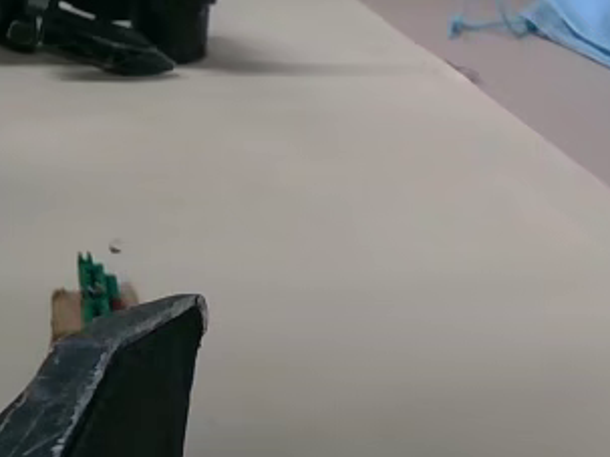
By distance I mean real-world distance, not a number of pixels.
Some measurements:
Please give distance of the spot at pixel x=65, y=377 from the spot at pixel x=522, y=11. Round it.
0.74 m.
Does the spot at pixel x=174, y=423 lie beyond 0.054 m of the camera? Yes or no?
Yes.
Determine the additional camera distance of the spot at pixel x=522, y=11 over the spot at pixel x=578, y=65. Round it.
0.12 m.
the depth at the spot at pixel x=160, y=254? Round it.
0.32 m.
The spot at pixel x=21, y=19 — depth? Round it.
0.45 m.
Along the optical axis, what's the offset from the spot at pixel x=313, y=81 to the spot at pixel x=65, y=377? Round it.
-0.43 m.
